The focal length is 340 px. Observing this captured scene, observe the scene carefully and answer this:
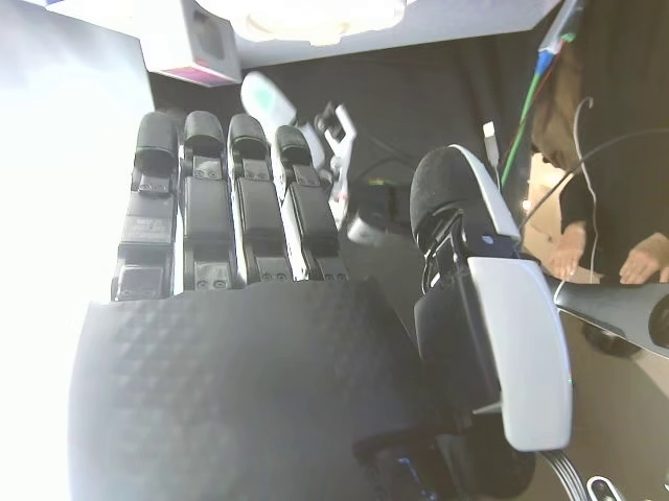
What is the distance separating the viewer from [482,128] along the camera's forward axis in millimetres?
801

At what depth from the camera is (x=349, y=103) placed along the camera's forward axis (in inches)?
29.31
